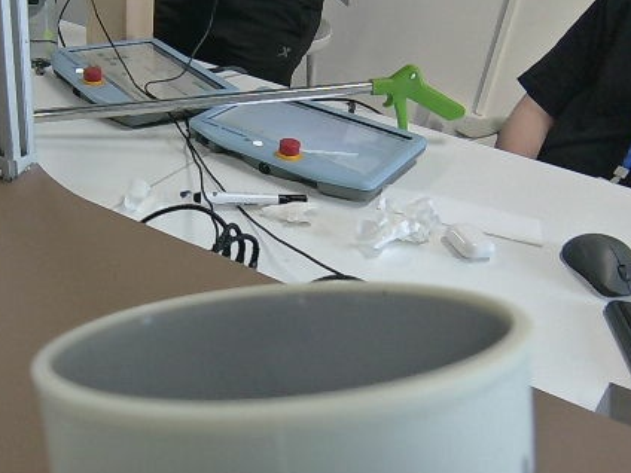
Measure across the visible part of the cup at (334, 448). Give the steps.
Real span ≈ 8.2 cm
Opposite edges: (48, 448), (532, 448)
Span in the image = 532 - 48 = 484 px
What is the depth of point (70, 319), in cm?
48.9
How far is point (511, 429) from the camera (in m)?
0.11
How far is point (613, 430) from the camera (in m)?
0.45
